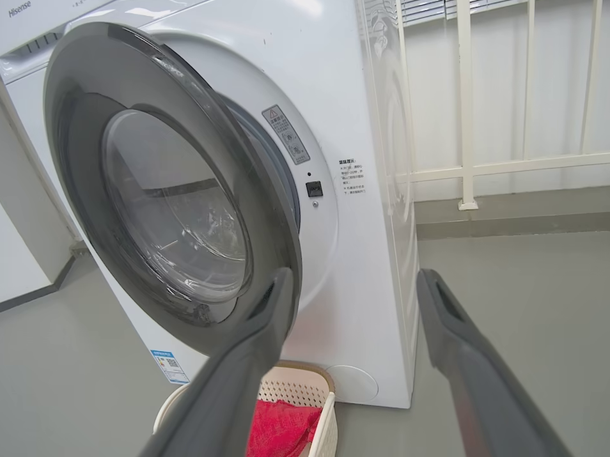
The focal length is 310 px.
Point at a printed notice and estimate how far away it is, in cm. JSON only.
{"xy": [351, 170], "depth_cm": 42.1}
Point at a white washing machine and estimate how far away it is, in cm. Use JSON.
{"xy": [218, 109], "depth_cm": 29.6}
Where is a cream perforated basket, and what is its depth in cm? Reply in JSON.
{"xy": [297, 384], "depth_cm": 62.1}
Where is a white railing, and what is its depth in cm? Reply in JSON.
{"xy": [448, 173], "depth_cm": 134.0}
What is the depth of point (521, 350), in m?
0.733
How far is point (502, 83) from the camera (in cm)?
119.6
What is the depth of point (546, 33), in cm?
108.3
